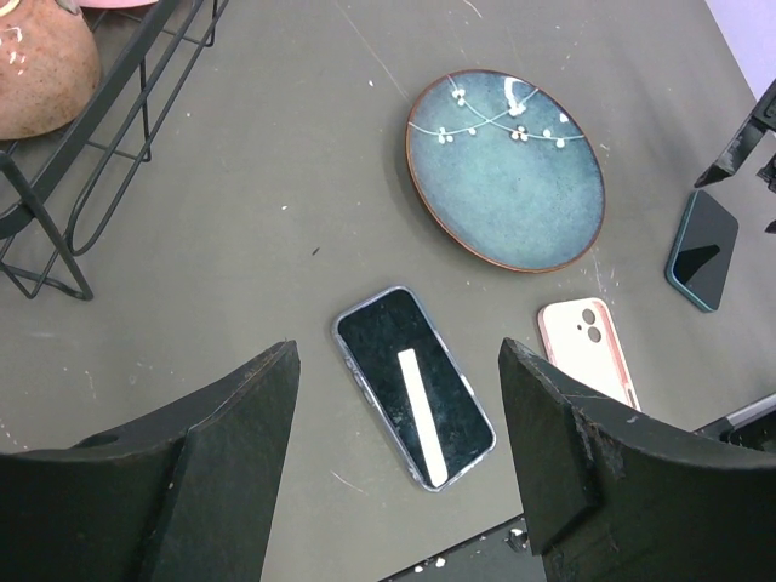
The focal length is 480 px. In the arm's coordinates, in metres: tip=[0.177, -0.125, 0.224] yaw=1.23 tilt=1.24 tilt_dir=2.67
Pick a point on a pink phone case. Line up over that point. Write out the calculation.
Pink phone case: pixel (570, 324)
Going straight down, the gripper lands at: (299, 414)
Gap right in the image ≈ 0.243 m
Gap up in the image ≈ 0.088 m
Image right, in the arm's axes = (cos(yaw), sin(yaw)) = (cos(1.23), sin(1.23)) = (0.334, 0.942)
Image up, in the arm's axes = (-sin(yaw), cos(yaw)) = (-0.942, 0.334)
Move = gap right × image right + gap up × image up = 0.243 × (0.334, 0.942) + 0.088 × (-0.942, 0.334) = (-0.002, 0.258) m
Goal = tip + move = (0.177, -0.125) + (-0.002, 0.258) = (0.175, 0.133) m
Distance to move = √((-0.002)² + 0.258²) = 0.258 m
Lined up to begin with (within 0.02 m)? 0.258 ≥ 0.02, so no
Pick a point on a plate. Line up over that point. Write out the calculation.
Plate: pixel (505, 170)
Going straight down, the gripper lands at: (299, 414)
Gap right in the image ≈ 0.178 m
Gap up in the image ≈ 0.233 m
Image right, in the arm's axes = (cos(yaw), sin(yaw)) = (cos(1.23), sin(1.23)) = (0.334, 0.942)
Image up, in the arm's axes = (-sin(yaw), cos(yaw)) = (-0.942, 0.334)
Move = gap right × image right + gap up × image up = 0.178 × (0.334, 0.942) + 0.233 × (-0.942, 0.334) = (-0.160, 0.245) m
Goal = tip + move = (0.177, -0.125) + (-0.160, 0.245) = (0.017, 0.120) m
Distance to move = √((-0.160)² + 0.245²) = 0.293 m
Lined up to begin with (within 0.02 m)? 0.293 ≥ 0.02, so no
